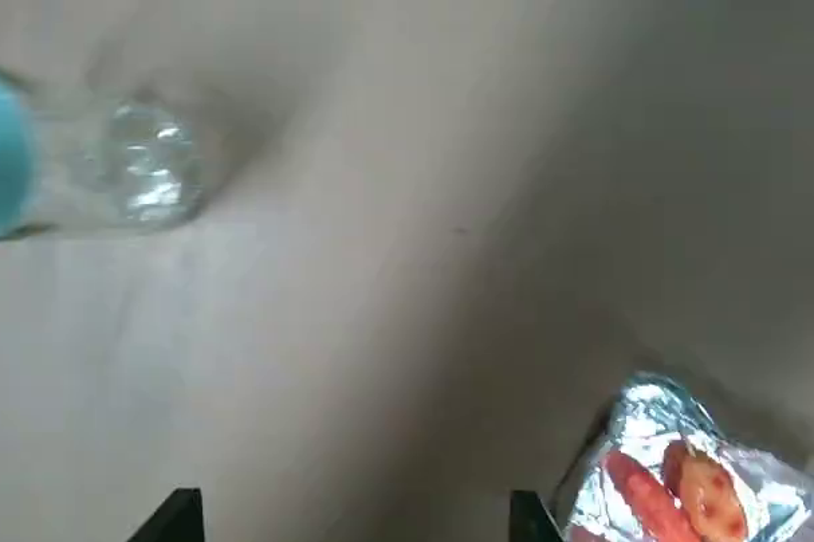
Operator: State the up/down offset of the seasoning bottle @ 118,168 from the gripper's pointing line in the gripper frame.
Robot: Move 132 mm up.
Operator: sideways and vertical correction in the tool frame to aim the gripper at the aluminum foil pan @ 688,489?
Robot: The gripper should go 223 mm right and 92 mm down.
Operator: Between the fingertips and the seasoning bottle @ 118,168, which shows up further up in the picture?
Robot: In the picture, the seasoning bottle @ 118,168 appears further up.
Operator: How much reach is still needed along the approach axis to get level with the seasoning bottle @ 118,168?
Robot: 196 mm along the approach axis.
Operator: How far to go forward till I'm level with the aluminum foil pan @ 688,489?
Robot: Around 212 mm forward.
